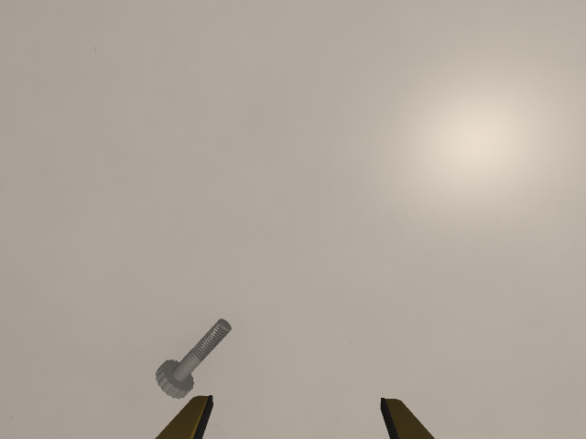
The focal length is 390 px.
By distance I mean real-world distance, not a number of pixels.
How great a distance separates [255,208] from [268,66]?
1.98 inches

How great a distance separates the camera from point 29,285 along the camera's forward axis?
14.8cm

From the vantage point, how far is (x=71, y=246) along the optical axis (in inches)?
5.72

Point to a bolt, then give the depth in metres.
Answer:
(179, 374), 0.141 metres

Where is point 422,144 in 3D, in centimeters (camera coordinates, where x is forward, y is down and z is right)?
(13.9, -2.7, 4.6)

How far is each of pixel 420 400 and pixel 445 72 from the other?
123mm

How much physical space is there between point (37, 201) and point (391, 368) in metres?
0.147

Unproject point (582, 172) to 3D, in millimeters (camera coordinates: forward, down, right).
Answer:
(140, -17, 103)

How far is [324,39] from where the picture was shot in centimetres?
13.5

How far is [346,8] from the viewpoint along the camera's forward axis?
0.437 feet

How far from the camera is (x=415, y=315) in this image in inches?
5.84

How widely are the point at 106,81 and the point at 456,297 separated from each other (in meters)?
0.149

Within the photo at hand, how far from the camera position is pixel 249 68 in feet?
0.446

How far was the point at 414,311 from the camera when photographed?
0.148 m

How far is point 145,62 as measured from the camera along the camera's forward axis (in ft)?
0.446
